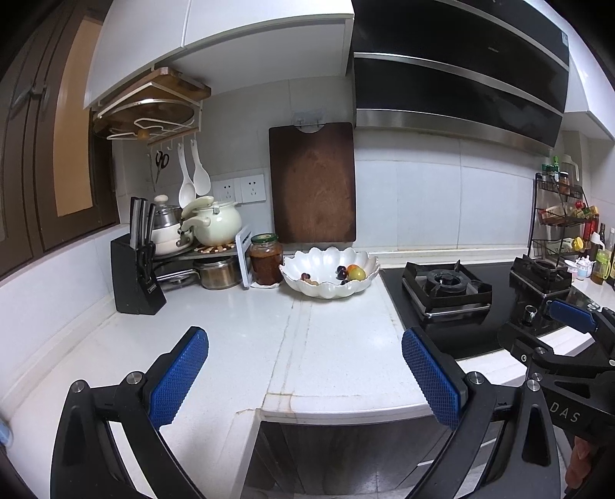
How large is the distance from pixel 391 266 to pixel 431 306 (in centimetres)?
31.6

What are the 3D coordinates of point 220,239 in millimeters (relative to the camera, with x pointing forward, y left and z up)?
(677, 253, 63)

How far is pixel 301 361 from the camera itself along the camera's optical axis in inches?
15.71

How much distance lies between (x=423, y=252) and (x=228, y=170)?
74.1 centimetres

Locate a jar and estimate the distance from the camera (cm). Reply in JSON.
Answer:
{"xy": [266, 259], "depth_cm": 67.3}

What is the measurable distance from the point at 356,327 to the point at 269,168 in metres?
0.561

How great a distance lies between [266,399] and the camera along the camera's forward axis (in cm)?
32.0

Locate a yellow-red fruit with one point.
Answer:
(356, 273)

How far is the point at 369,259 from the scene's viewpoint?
69.7cm

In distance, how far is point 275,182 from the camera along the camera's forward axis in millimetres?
723

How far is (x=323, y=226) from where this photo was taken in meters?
0.754

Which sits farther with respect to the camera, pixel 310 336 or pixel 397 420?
pixel 310 336

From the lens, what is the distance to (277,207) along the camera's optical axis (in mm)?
749

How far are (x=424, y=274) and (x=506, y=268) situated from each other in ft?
1.356

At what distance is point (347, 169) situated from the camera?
68.4cm

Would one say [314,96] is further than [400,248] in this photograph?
No

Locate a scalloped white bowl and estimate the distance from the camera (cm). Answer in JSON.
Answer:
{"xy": [329, 271], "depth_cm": 75.5}

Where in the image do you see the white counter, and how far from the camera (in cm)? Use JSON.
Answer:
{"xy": [238, 346], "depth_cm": 44.9}

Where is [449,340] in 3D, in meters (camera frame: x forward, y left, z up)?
(0.386, -0.286, -0.159)

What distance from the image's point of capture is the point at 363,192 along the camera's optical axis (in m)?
0.733

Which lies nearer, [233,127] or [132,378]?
[132,378]
